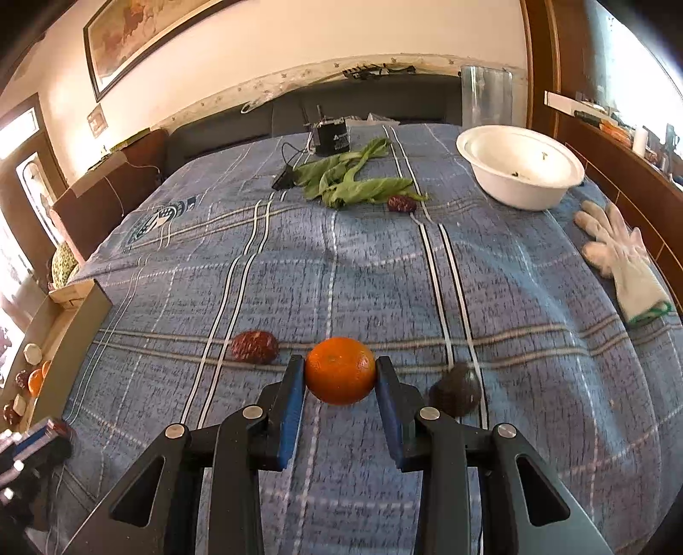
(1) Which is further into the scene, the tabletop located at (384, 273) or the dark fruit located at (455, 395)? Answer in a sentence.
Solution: For the tabletop located at (384, 273) versus the dark fruit located at (455, 395), the deeper object is the tabletop.
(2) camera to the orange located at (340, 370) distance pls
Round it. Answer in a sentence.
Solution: Judging by eye, the orange located at (340, 370) is 4 in from the camera.
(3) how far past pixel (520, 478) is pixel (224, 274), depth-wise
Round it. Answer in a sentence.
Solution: Relative to pixel (520, 478), pixel (224, 274) is further back by 6 in.
